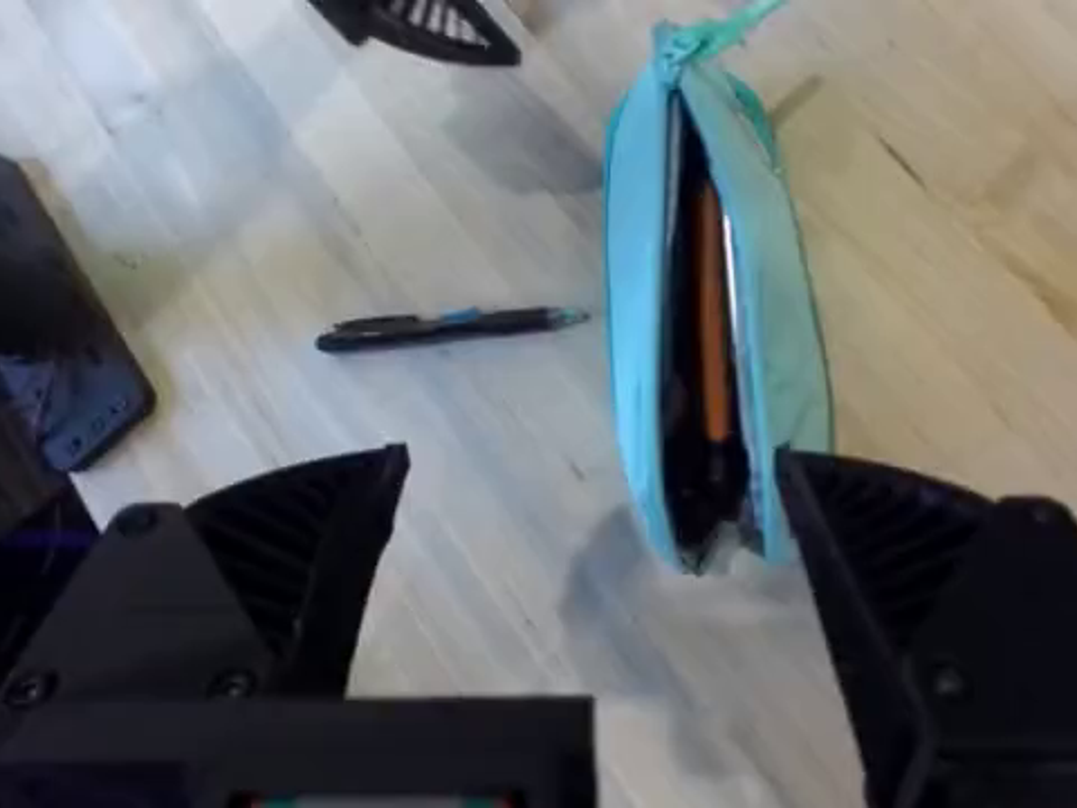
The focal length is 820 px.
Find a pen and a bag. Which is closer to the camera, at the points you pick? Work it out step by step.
Pen: at (378, 333), depth ≈ 42.4 cm
Bag: at (696, 427), depth ≈ 35.3 cm
Depths: 35.3 < 42.4
Closer: bag
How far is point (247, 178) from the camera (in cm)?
46.6
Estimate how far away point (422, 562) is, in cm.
41.3
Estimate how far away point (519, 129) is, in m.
0.430
